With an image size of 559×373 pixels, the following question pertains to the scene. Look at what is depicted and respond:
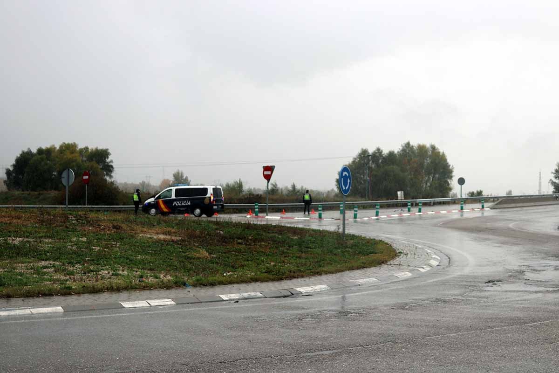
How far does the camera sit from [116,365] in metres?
5.13

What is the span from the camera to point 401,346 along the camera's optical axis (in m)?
5.89

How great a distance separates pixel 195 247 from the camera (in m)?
15.0

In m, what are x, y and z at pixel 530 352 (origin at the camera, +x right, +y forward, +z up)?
(2.50, 5.57, -1.66)

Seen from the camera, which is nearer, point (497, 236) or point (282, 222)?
point (497, 236)

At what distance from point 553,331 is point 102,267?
8.49 meters

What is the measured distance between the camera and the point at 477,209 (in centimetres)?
4500

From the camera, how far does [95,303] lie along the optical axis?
27.9ft

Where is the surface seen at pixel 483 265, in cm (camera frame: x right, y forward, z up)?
(540, 1478, -208)

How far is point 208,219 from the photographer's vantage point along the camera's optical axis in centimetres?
2631

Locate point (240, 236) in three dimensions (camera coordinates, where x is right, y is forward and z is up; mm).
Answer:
(-1299, 18422, -1637)

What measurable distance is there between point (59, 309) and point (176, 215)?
2827 centimetres

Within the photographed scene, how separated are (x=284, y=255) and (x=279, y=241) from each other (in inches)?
111

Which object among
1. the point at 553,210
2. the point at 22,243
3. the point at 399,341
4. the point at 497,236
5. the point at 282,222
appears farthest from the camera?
the point at 553,210

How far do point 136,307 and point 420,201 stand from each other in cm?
4245

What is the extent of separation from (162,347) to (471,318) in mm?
4089

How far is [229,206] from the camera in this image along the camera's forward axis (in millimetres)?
42812

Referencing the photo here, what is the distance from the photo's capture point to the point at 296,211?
4550 centimetres

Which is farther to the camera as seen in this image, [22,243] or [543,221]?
[543,221]

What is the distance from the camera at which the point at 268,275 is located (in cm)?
1174

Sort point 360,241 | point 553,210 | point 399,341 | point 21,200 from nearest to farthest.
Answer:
point 399,341 → point 360,241 → point 553,210 → point 21,200

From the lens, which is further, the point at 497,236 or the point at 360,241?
the point at 497,236

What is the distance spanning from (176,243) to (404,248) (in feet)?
25.6
